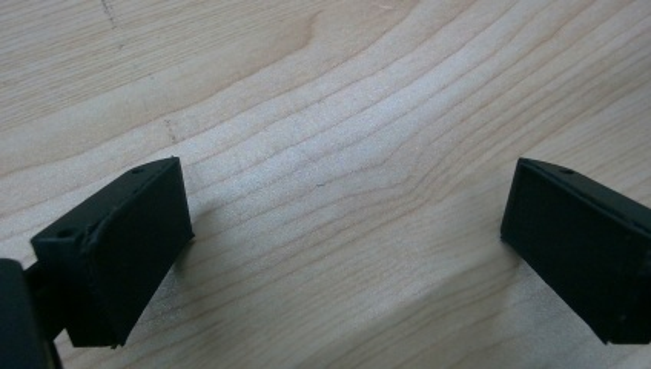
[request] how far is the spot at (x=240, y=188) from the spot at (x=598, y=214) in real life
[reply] 0.09 metres or so.
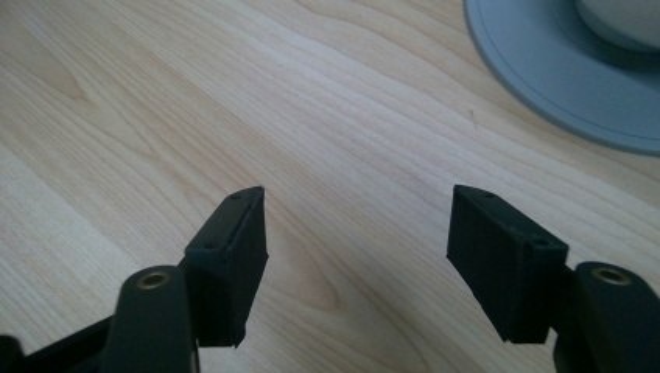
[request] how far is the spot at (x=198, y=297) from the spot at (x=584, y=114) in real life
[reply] 0.17 metres or so.
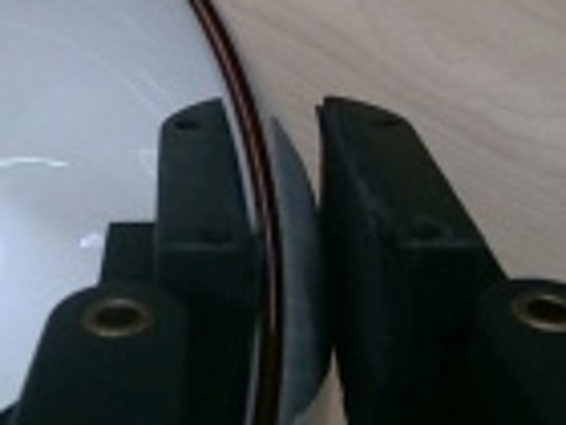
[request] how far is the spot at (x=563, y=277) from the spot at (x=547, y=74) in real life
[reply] 0.07 metres or so.
